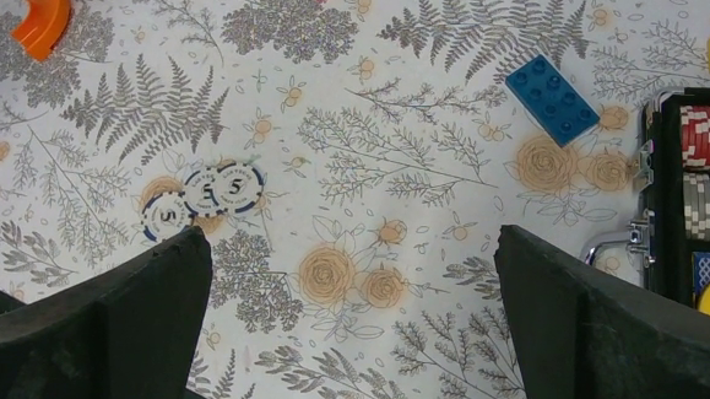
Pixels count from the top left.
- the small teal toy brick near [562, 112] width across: 3 centimetres
